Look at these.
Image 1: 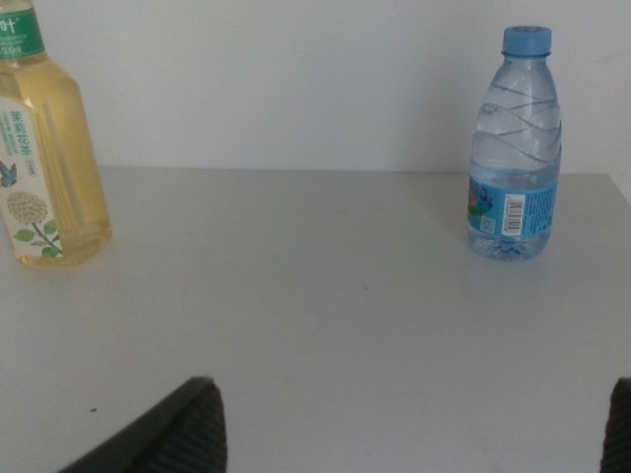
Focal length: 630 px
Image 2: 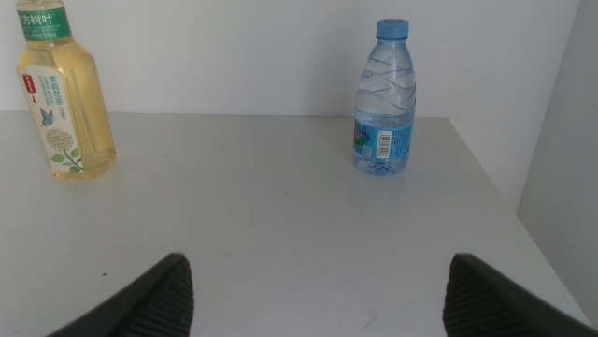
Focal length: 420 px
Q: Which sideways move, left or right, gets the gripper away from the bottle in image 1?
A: right
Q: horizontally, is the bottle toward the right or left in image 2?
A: left
